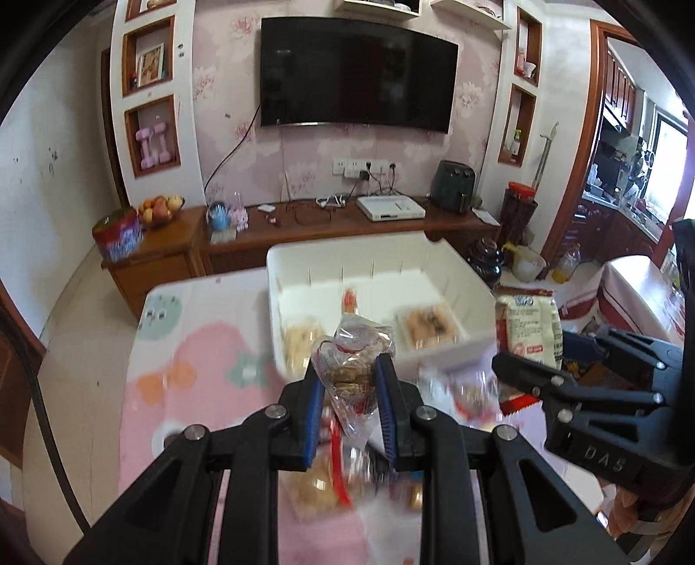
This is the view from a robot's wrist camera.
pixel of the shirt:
Can't see any shirt
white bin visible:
Y
